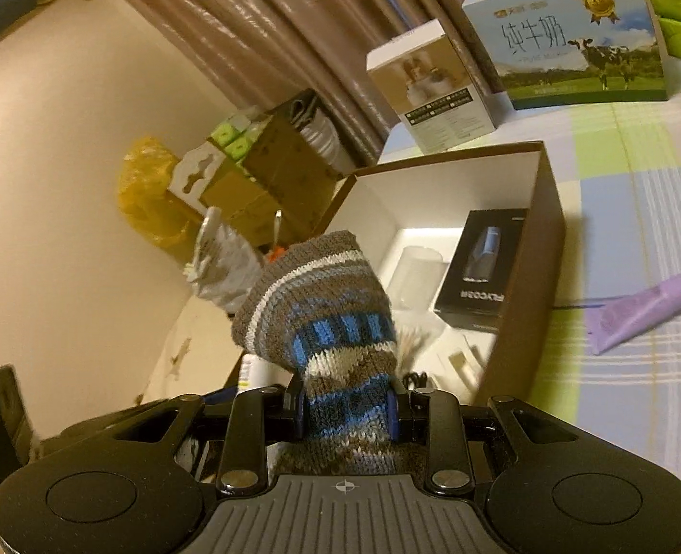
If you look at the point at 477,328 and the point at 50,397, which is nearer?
the point at 477,328

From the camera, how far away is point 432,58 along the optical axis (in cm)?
43.6

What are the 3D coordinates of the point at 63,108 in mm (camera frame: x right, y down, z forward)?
(-1236, -764, 1121)

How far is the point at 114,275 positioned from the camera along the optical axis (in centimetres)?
135.9

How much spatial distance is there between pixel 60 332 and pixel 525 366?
1599 millimetres

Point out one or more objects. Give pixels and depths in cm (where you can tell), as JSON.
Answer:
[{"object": "purple tube", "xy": [639, 315], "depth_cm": 22.8}, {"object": "milk carton", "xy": [572, 38], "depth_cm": 33.8}, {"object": "black product box", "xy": [480, 269], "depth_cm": 33.0}, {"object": "small white carton", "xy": [435, 86], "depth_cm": 47.1}, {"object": "clear plastic container", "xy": [418, 274]}]

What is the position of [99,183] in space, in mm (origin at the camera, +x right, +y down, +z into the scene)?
(-1065, -422, 1296)

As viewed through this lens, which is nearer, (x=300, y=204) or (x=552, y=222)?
(x=552, y=222)

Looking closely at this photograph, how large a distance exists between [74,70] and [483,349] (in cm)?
191.0

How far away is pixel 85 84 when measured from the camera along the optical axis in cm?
118.5

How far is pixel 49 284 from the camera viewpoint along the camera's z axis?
1.12 meters

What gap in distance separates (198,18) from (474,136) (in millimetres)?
1636

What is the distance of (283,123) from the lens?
132.0cm

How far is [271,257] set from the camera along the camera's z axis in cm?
114.4

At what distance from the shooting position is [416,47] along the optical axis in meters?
0.43

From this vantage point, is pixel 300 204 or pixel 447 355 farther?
pixel 300 204

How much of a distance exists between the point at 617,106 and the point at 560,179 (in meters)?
0.19

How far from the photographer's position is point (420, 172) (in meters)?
0.39
